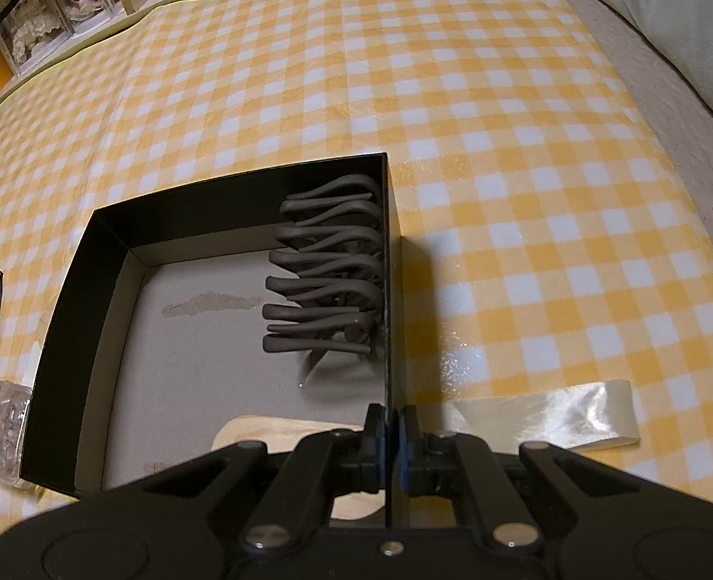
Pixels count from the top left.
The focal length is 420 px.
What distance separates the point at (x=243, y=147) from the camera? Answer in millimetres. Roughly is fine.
Roughly 326 mm
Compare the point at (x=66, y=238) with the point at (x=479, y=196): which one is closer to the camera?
The point at (x=479, y=196)
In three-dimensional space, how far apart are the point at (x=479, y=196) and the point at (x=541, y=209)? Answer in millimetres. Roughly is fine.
Roughly 41 mm
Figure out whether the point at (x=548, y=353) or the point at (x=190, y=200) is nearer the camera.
The point at (x=548, y=353)
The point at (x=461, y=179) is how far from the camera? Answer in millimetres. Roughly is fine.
Roughly 267 mm
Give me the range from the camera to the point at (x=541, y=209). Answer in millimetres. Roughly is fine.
Roughly 246 mm
